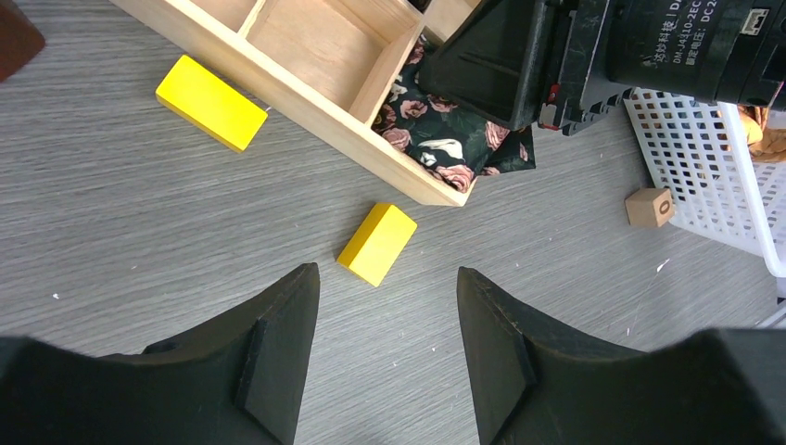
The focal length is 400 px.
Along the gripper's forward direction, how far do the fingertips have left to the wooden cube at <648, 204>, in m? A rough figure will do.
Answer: 0.18
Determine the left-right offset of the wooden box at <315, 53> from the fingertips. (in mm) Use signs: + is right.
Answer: -45
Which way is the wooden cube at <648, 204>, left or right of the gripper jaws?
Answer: right
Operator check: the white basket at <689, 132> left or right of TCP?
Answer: right
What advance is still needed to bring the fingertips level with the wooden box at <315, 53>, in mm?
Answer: 163
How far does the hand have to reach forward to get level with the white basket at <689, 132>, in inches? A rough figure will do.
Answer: 8
